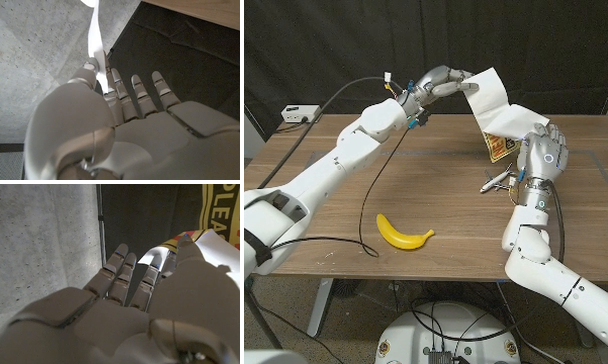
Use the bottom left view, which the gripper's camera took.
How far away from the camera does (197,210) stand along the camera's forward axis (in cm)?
44.7

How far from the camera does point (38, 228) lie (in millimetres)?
575

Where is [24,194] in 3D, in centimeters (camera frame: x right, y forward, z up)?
(-30.5, 50.0, 24.0)

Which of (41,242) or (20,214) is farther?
(41,242)

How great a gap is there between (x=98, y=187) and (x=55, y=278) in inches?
18.39

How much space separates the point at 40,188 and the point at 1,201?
125 mm

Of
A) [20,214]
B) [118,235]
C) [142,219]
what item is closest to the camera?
[20,214]

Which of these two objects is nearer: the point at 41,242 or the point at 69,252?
the point at 41,242

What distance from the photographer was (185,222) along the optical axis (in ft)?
1.60

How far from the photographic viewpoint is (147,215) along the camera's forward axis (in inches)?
22.67

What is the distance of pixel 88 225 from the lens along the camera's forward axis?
778mm

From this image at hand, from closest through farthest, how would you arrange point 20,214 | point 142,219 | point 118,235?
point 20,214 < point 142,219 < point 118,235

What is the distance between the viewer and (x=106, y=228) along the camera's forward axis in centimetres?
74.9

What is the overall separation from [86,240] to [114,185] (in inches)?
12.82

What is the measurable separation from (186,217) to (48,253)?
60.8cm

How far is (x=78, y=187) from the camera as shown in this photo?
2.151 feet

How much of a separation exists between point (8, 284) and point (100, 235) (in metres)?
0.44

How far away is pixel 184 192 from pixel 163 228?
0.15 m

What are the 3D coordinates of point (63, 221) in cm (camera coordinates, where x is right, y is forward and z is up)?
(-24.4, 65.0, 21.7)

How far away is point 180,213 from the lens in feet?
1.60

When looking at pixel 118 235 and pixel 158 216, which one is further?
pixel 118 235

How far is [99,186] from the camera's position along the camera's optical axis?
26.01 inches

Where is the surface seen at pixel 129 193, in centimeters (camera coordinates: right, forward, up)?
(4.8, 58.4, 33.1)
